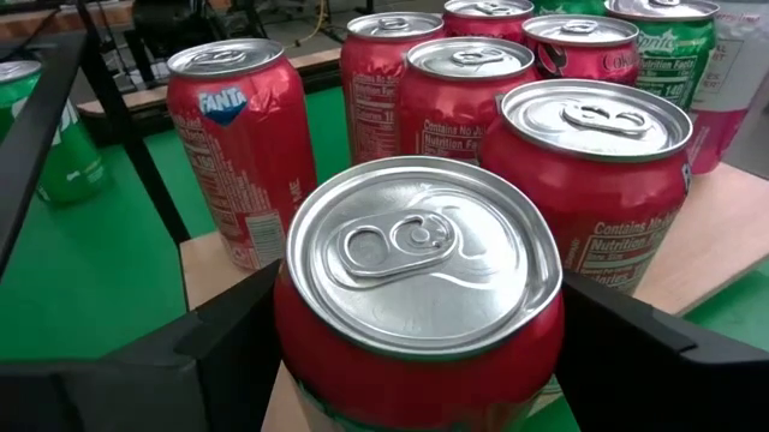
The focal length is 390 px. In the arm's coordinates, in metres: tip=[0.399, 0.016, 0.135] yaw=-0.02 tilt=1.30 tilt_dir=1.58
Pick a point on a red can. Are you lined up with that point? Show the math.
Red can: at (419, 282)
Where the gripper would land if it went straight down: (419, 279)
Offset right in the picture ~ 0.000 m
Offset up in the picture ~ -0.026 m
Picture right, in the arm's axes = (cos(yaw), sin(yaw)) = (cos(-0.02), sin(-0.02)) = (1.000, -0.020)
Picture up, in the arm's axes = (-sin(yaw), cos(yaw)) = (0.020, 1.000)
Move = offset right * picture right + offset up * picture up = 0.000 * (1.000, -0.020) + (-0.026) * (0.020, 1.000) = (-0.001, -0.026) m
Goal = tip + move = (0.399, 0.016) + (-0.001, -0.026) = (0.398, -0.010) m
Length of the move = sqrt((-0.001)**2 + (-0.026)**2) = 0.026 m
Lined up (within 0.02 m)? 0.026 >= 0.02, so no
